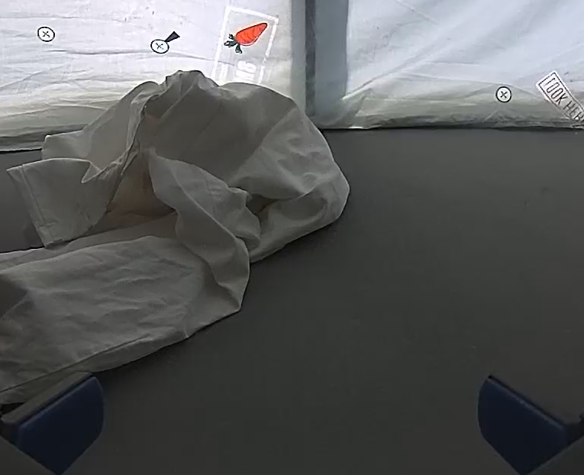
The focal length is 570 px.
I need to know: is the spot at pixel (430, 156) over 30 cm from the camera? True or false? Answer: True
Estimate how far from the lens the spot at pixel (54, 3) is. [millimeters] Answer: 783 mm or so.
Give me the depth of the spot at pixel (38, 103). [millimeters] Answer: It's roughly 896 mm from the lens.
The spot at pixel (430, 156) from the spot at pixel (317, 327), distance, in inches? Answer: My estimate is 15.3 in.
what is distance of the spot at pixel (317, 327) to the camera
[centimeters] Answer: I'd say 55.9 cm.
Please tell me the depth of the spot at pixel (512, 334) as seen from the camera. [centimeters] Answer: I'd estimate 54.2 cm.
